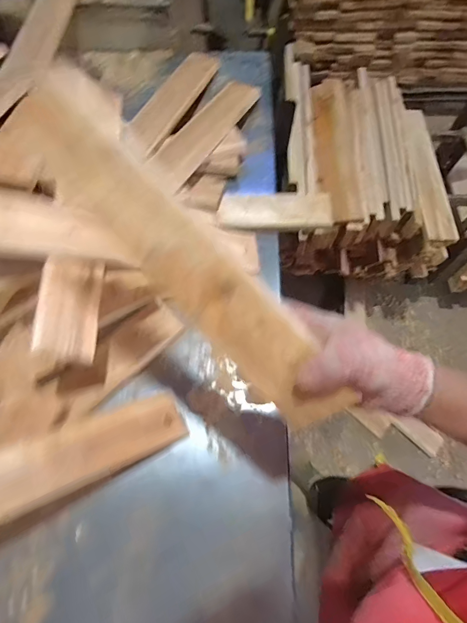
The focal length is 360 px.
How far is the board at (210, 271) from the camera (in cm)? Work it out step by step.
Endpoints: (35, 86), (322, 420)
Physical size: about 40.5 cm
Size in the image = sqrt((322 - 35)^2 + (420 - 86)^2) = 440 px
Depth = focal length * physical size / size in the image = 360 * 40.5 / 440 = 33.1 cm
